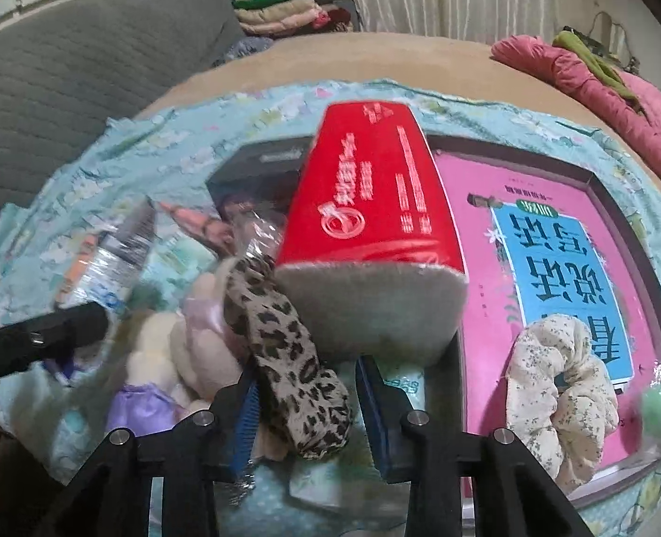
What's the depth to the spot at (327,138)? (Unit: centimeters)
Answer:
Roughly 16.4 cm.
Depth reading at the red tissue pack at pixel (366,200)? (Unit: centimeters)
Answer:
Maybe 11.7 cm.
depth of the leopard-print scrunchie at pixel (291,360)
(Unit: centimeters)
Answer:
Roughly 10.0 cm.
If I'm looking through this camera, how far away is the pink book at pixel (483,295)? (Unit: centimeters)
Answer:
Depth: 17.2 cm.
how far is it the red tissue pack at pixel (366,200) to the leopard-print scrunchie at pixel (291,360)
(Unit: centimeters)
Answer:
Best guess: 7.0 cm.
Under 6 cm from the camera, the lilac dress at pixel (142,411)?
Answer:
No.
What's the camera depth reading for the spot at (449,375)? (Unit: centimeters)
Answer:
Close to 12.4 cm.
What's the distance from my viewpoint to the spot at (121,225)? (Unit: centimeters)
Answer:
I'd estimate 12.3 cm.
